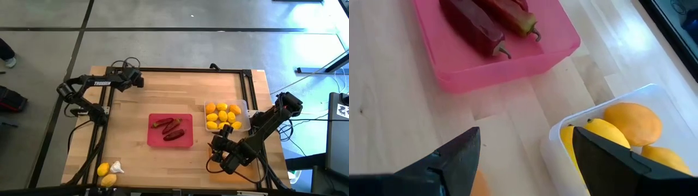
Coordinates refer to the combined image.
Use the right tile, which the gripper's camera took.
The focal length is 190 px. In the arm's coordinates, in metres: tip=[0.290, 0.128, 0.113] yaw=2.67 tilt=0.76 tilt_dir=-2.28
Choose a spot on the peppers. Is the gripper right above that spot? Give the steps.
Peppers: pixel (473, 26)
Where the gripper would land: (497, 158)
Gap right in the image ~ -0.043 m
Gap up in the image ~ 0.166 m
Image right, in the arm's axes = (cos(yaw), sin(yaw)) = (cos(2.67), sin(2.67)) = (-0.891, 0.454)
Image up, in the arm's axes = (-sin(yaw), cos(yaw)) = (-0.454, -0.891)
Move = gap right * image right + gap up * image up = -0.043 * (-0.891, 0.454) + 0.166 * (-0.454, -0.891) = (-0.037, -0.167) m
Goal = tip + move = (0.290, 0.128) + (-0.037, -0.167) = (0.253, -0.039) m
Length of the move = sqrt((-0.037)**2 + (-0.167)**2) = 0.171 m
Lined up (within 0.02 m)? 0.171 >= 0.02, so no
